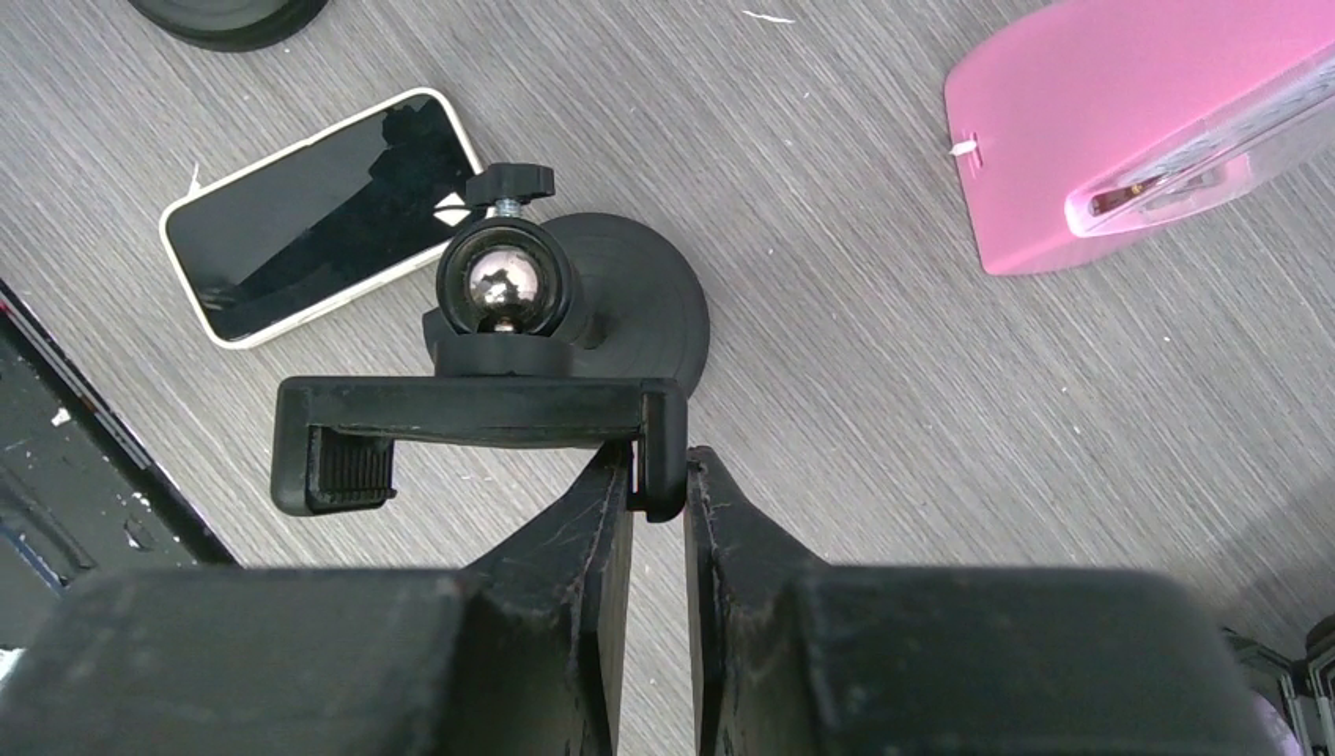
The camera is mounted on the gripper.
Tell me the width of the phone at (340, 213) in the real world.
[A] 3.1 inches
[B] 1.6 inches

A

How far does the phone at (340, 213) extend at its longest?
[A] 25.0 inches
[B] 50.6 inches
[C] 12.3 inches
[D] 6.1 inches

D

